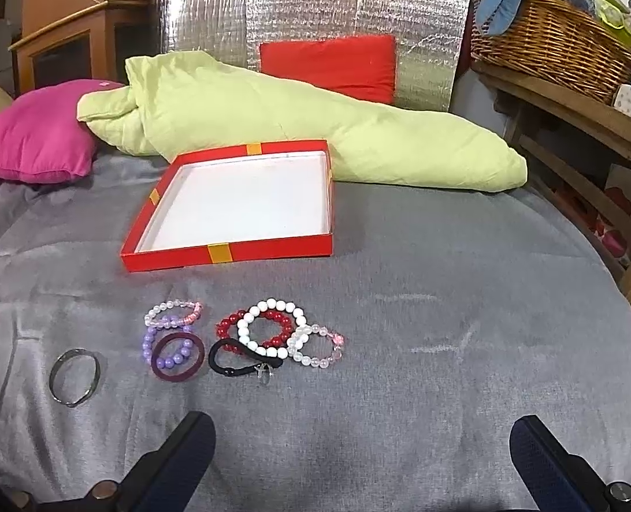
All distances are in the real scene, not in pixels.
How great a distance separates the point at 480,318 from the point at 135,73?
0.728 m

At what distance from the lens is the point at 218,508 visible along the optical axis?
0.658 ft

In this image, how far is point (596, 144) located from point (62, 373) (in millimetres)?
1259

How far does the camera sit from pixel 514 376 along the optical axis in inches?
11.12

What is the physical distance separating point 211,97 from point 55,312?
0.423 meters

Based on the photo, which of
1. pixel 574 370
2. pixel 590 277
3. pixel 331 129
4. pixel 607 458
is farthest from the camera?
pixel 331 129

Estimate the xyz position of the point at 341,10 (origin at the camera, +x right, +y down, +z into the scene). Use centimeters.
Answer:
(5.2, -78.0, 92.2)

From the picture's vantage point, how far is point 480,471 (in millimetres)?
219

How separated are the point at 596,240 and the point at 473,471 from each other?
0.819 m

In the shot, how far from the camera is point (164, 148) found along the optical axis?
577mm

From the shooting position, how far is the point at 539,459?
7.1cm

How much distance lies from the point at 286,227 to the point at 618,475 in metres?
0.480

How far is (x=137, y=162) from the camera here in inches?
25.22

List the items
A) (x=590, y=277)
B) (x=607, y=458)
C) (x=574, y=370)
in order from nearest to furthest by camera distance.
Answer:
(x=607, y=458)
(x=574, y=370)
(x=590, y=277)

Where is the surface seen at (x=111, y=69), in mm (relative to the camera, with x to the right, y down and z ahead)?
(-639, -597, 858)

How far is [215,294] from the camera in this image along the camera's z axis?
14.25 inches

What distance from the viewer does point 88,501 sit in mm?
53

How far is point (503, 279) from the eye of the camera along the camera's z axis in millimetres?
396

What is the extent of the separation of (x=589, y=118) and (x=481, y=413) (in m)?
0.569

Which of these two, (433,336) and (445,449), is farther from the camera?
(433,336)

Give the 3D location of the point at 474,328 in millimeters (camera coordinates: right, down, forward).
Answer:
(160, 70, 328)

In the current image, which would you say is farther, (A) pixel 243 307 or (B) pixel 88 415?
(A) pixel 243 307
